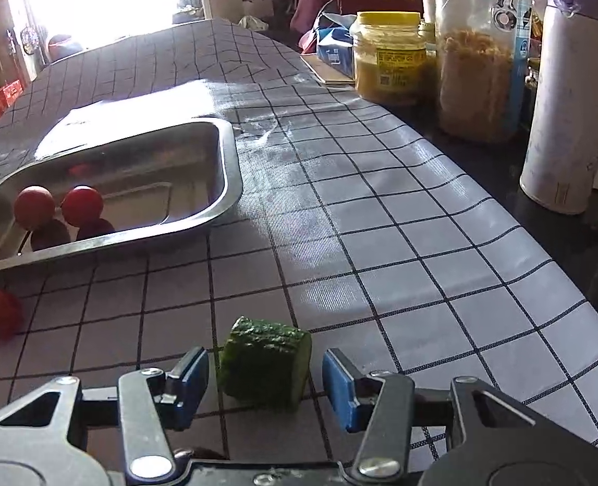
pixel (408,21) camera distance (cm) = 37.0
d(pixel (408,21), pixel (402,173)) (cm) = 20.5
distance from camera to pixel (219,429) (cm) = 14.9
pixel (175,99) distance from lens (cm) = 47.8
